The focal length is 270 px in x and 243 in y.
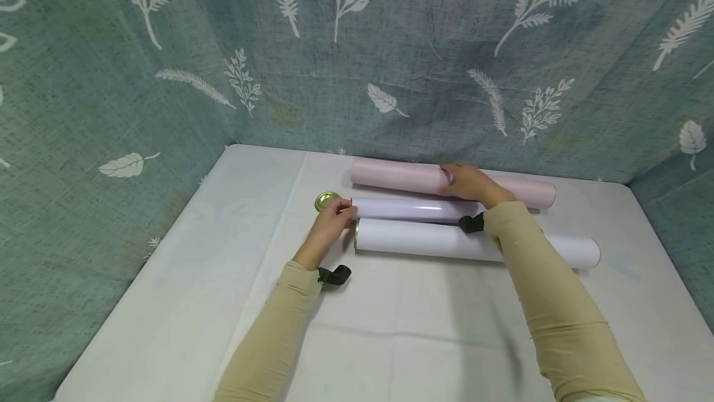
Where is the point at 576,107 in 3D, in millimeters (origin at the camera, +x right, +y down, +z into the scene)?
(406, -202, 530)

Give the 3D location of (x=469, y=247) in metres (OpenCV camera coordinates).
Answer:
(0.176, 0.094, 0.478)

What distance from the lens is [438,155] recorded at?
65.1 cm

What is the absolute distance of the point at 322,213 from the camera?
1.602 ft

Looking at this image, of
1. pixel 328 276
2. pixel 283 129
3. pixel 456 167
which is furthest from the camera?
pixel 283 129

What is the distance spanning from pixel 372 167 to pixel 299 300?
33.0 centimetres

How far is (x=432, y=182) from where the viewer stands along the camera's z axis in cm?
56.6

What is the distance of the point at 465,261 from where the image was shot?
518 mm

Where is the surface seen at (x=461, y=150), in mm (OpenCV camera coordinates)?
(216, -130, 636)

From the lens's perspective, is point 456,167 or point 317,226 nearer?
point 317,226

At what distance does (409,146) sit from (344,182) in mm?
184

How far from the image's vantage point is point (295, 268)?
42.2 centimetres

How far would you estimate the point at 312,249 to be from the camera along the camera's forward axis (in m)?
0.436

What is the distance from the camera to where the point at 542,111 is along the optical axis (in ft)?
1.805

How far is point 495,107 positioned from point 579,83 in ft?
0.473

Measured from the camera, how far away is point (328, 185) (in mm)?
626

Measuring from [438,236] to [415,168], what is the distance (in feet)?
0.602

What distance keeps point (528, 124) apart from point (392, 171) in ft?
1.013

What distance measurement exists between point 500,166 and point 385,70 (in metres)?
0.372

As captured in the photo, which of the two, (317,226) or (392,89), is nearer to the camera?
(317,226)

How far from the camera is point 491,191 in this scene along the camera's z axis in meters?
0.438

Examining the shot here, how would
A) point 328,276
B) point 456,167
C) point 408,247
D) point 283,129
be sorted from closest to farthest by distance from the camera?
point 328,276
point 408,247
point 456,167
point 283,129
